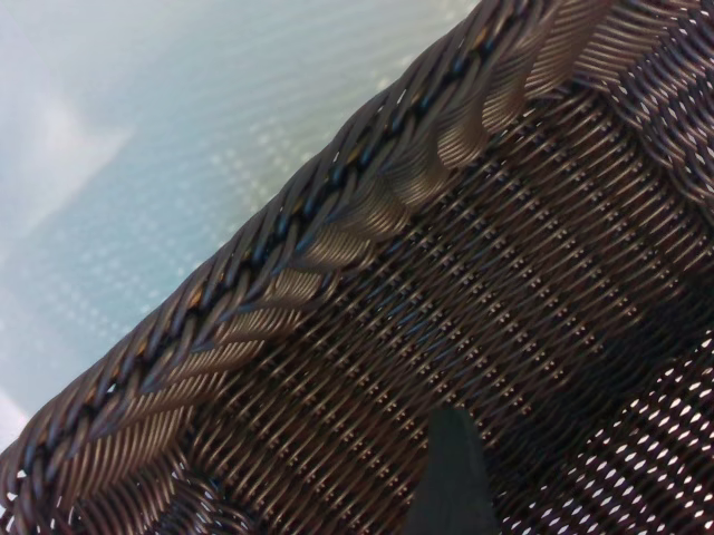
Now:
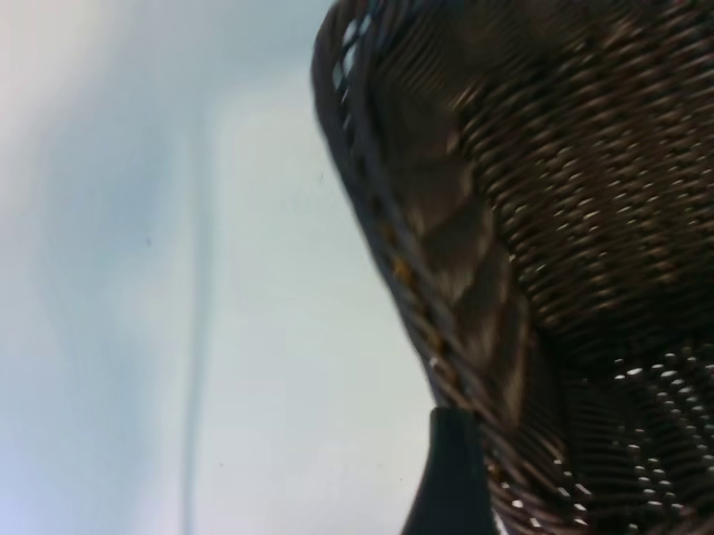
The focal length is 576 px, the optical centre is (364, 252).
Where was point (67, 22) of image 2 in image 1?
out of view
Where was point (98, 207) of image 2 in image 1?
out of view
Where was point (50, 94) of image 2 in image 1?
out of view
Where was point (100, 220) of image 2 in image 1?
out of view
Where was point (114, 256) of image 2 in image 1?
out of view
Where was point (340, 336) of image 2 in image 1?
out of view
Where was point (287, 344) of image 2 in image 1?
out of view
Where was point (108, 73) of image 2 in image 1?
out of view
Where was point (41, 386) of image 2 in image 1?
out of view
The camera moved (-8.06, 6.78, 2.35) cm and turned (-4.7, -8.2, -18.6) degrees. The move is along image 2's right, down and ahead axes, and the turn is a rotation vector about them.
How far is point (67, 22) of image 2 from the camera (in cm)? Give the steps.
In image 1: out of view, so can't triangulate
Estimated depth ≈ 27.6 cm
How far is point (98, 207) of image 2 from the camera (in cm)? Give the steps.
In image 1: out of view, so can't triangulate
Estimated depth ≈ 29.3 cm
